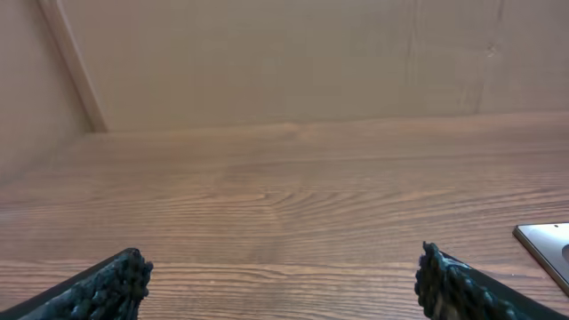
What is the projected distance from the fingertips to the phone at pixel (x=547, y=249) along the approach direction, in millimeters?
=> Measured along the approach axis, the fingertips are short of the phone at pixel (x=547, y=249) by 142 millimeters.
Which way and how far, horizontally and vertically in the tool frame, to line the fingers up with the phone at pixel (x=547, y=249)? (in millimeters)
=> The in-plane displacement from the gripper axis to the phone at pixel (x=547, y=249) amounts to 255 millimeters to the right and 128 millimeters down.
